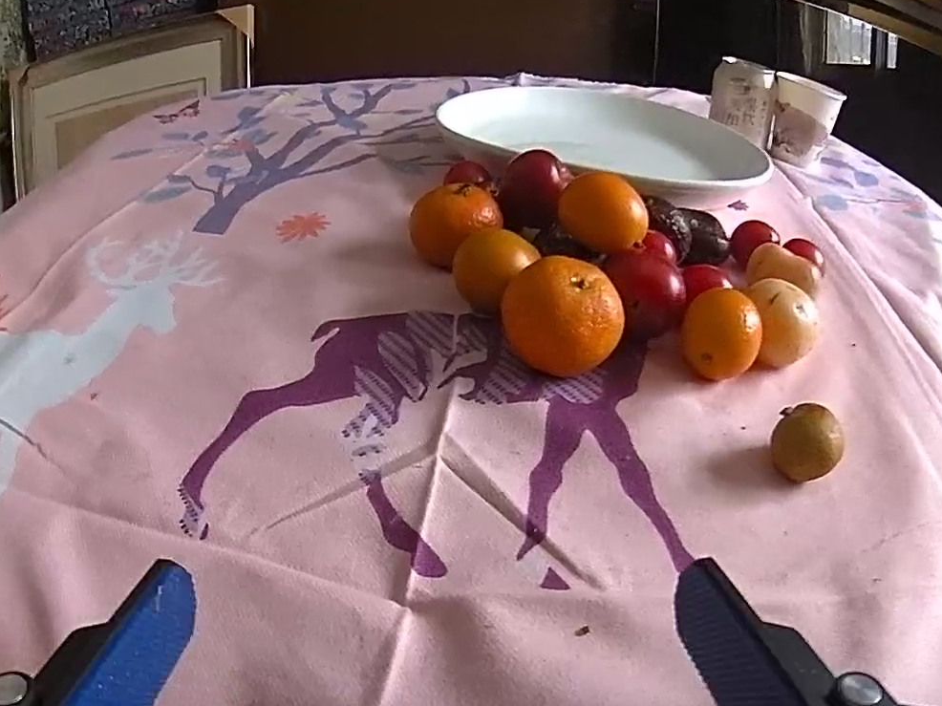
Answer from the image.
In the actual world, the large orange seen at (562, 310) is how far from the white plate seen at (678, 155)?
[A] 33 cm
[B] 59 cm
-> [A] 33 cm
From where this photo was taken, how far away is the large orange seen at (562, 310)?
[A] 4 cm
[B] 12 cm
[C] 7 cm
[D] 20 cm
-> [D] 20 cm
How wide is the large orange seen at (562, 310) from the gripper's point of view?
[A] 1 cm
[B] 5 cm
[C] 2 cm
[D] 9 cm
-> [B] 5 cm
